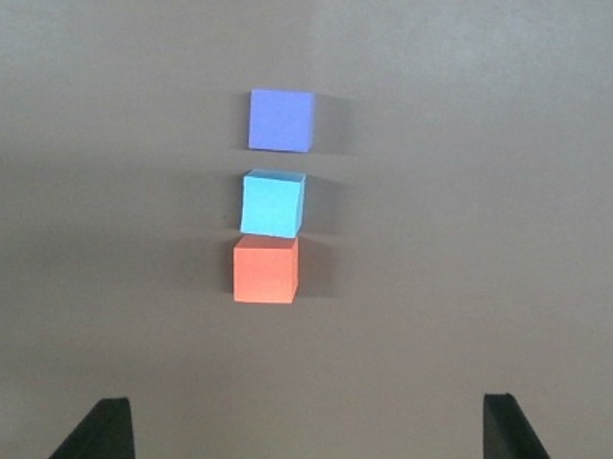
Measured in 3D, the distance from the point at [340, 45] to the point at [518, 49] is 19.3 cm.
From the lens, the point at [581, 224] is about 65.2 cm away.
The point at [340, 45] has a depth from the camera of 63.4 cm.
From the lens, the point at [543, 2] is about 60.0 cm away.
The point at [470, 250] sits 67.3 cm from the camera.
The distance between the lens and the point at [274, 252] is 63.8 cm.
